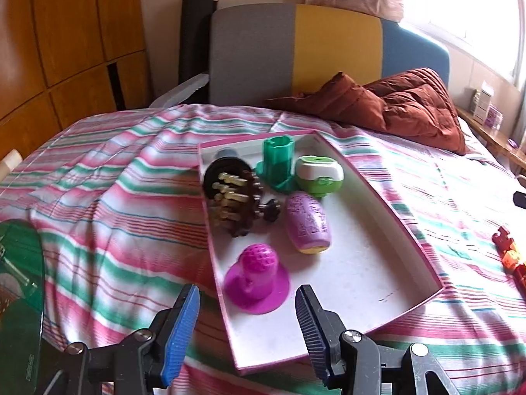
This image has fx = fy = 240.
Query: To put the pink-edged tray @ column 374, row 275 where the magenta dome toy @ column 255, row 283 is, should it go right or left in the photo?
Result: left
Query: Should the purple bottle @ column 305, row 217 go down or up in the frame in order to reach the magenta dome toy?
Result: down
Query: From what you can see, is the purple bottle narrow enough to fit between fingers opened to 9 centimetres?
Result: yes
